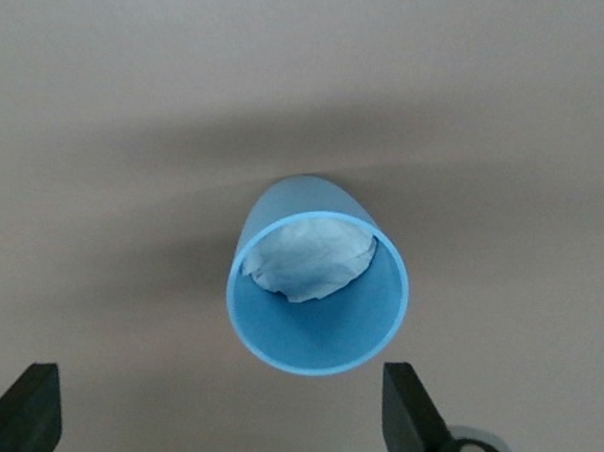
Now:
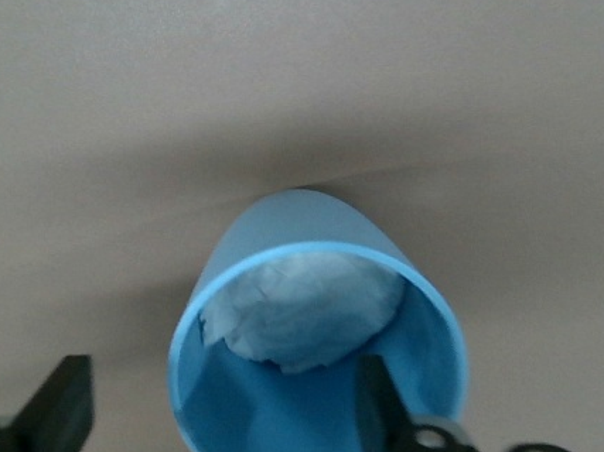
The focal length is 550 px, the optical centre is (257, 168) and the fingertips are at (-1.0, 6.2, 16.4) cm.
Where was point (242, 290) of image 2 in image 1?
[267, 242]
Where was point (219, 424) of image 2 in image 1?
[251, 326]
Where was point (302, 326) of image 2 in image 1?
[304, 270]
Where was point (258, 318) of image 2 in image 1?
[275, 262]
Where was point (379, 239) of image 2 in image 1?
[363, 212]
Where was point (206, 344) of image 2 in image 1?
[241, 276]
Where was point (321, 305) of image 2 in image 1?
[319, 256]
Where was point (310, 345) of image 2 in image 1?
[309, 283]
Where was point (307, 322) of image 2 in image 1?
[308, 267]
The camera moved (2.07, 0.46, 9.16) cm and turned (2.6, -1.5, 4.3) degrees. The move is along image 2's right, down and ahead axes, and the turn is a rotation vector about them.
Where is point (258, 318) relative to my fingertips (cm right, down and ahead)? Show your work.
In image 1: (275, 262)
Lens distortion: small
Corrected for the turn = (275, 262) rotated by (-2.6, 1.5, -4.3) degrees = (298, 286)
Shift in x = 298 - 258 = 40 px
Pixels from centre = 298 - 257 = 41 px
Depth = (focal length · move right - pixels from centre · move ahead) / shift = (550 · 2.07 - 41 · 9.16) / 40 = (1138.5 - 375.56) / 40 = 762.94 / 40 = 19.1 cm
Right of the camera = (x - centre x) · depth / focal length = (258 - 257) · 19.1 / 550 = 0.0 cm
Down from the camera = (y - centre y) · depth / focal length = (318 - 168) · 19.1 / 550 = 5.2 cm
From the fingertips = (right, down, depth) - fingertips = (0.0, 5.2, 19.1) - (-1.0, 6.2, 16.4) = (1.0, -1.0, 2.7) cm
If I closed now, would that point be between the fingertips? no
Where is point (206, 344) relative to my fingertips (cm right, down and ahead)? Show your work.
In image 1: (241, 276)
Lens distortion: small
Corrected for the turn = (241, 276) rotated by (-2.6, 1.5, -4.3) degrees = (264, 302)
Shift in x = 264 - 206 = 58 px
Pixels from centre = 264 - 257 = 7 px
Depth = (focal length · move right - pixels from centre · move ahead) / shift = (550 · 2.07 - 7 · 9.16) / 58 = (1138.5 - 64.12) / 58 = 1074.38 / 58 = 18.5 cm
Right of the camera = (x - centre x) · depth / focal length = (206 - 257) · 18.5 / 550 = -1.7 cm
Down from the camera = (y - centre y) · depth / focal length = (344 - 168) · 18.5 / 550 = 5.9 cm
From the fingertips = (right, down, depth) - fingertips = (-1.7, 5.9, 18.5) - (-1.0, 6.2, 16.4) = (-0.7, -0.3, 2.1) cm
If I closed now, would that point be between the fingertips? no
